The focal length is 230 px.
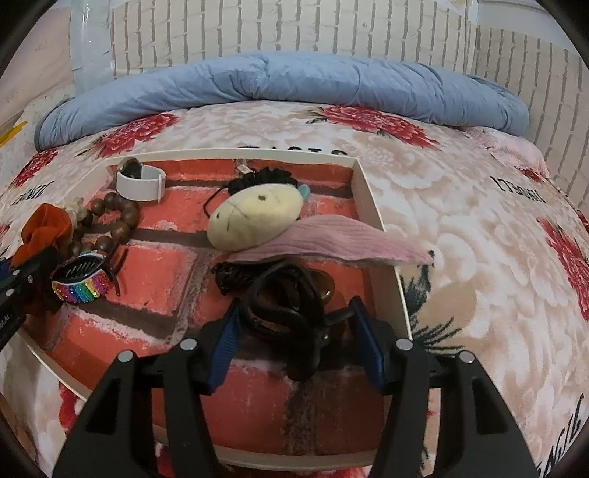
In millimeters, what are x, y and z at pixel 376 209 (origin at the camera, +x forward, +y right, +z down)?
(157, 59, -23)

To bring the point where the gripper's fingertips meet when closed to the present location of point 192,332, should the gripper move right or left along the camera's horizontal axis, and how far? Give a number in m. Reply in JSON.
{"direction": "left", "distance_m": 0.061}

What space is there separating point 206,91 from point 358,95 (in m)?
0.400

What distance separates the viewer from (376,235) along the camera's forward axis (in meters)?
0.117

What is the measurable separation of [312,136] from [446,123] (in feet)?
1.782

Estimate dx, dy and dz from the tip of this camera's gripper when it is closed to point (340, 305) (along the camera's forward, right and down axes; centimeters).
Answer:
(0.7, 2.7, 0.4)

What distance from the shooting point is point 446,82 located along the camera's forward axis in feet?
1.498

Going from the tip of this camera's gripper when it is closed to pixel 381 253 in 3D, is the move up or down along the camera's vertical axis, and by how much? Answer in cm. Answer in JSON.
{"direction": "up", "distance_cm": 3.0}

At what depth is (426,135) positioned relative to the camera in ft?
1.385

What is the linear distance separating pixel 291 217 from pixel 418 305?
110 mm

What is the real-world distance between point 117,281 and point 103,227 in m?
0.090

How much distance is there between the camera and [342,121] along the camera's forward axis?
41.0 cm

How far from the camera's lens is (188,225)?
0.178 m

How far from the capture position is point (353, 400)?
9.4cm

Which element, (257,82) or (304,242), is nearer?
(304,242)

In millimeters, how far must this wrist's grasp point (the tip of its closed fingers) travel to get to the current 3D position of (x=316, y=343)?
39

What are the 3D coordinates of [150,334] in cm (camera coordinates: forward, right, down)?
(11.0, -8.9, 5.7)

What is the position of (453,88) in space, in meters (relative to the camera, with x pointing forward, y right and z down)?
(0.451, 0.491, -0.476)

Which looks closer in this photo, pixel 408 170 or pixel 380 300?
pixel 380 300

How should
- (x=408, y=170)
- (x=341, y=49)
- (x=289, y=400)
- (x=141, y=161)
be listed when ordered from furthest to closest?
(x=341, y=49) > (x=408, y=170) > (x=141, y=161) > (x=289, y=400)

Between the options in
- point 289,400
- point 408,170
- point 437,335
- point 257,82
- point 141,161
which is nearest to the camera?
point 289,400

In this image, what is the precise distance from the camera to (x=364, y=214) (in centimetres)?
18.0

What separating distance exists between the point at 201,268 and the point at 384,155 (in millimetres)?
280

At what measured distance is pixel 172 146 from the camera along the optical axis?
0.300 meters

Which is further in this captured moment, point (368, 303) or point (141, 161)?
point (141, 161)

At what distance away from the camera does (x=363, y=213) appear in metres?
0.185

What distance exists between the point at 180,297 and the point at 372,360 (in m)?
0.119
